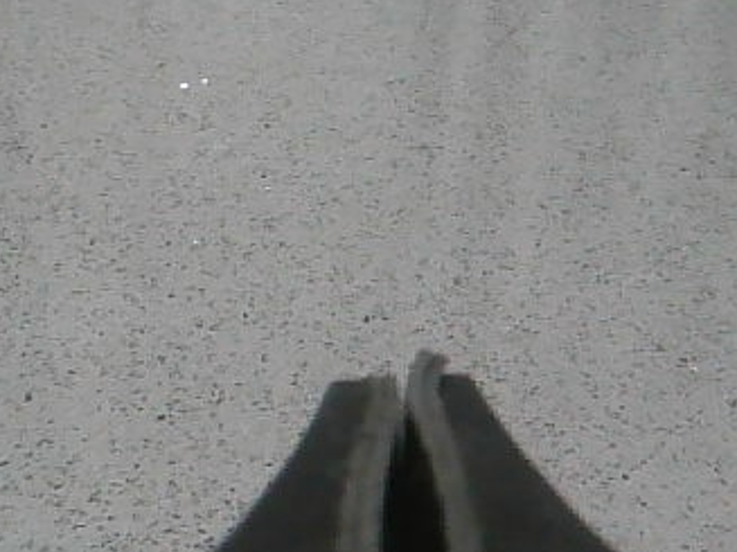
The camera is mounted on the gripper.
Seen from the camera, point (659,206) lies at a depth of 50.1 centimeters.
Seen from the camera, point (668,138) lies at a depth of 54.8 centimeters.
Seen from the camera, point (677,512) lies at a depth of 36.9 centimeters.
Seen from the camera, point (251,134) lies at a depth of 54.1 centimeters.
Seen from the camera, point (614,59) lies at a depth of 61.1 centimeters.
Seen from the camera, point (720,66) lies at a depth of 60.8 centimeters.
